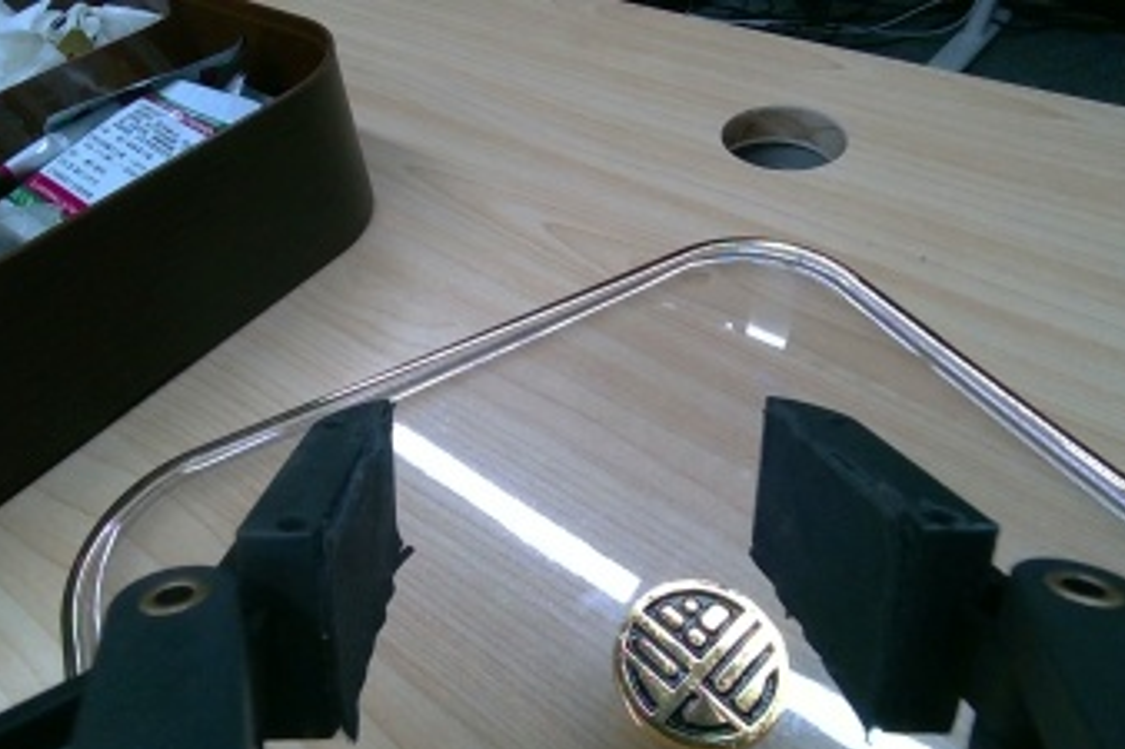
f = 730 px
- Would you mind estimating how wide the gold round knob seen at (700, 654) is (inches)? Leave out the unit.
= 1.2
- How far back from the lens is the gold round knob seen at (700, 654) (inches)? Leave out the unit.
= 5.4
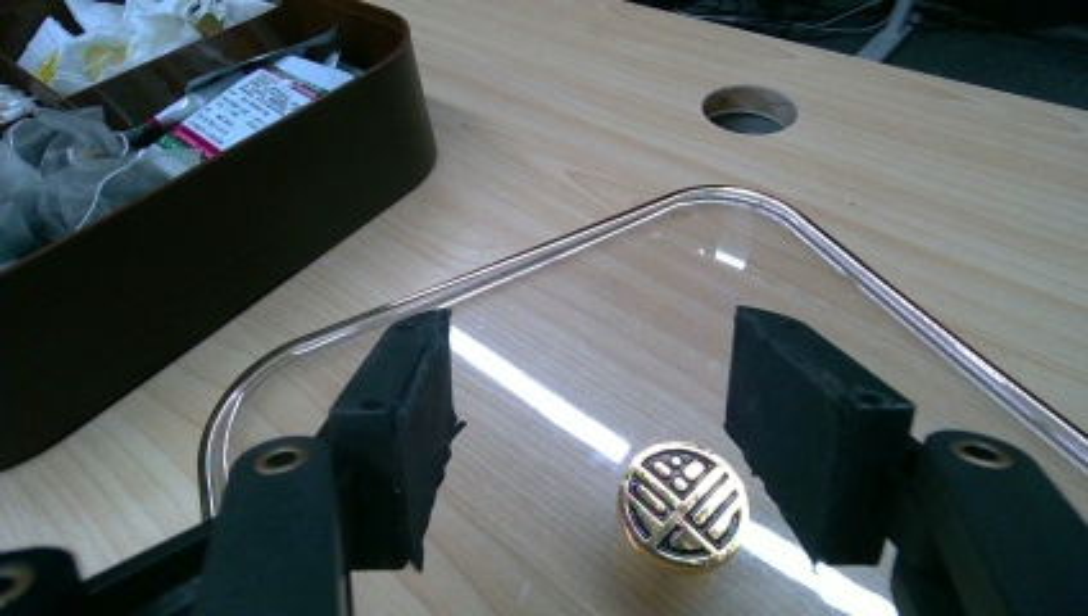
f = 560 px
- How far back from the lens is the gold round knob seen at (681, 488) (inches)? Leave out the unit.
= 5.6
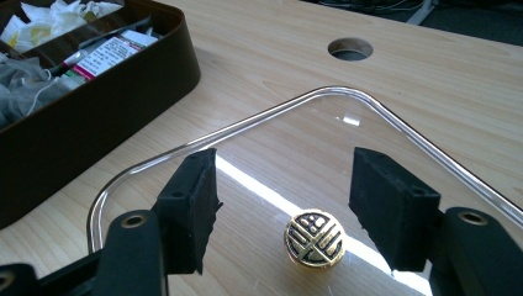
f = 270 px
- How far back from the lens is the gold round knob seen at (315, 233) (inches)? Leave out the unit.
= 5.6
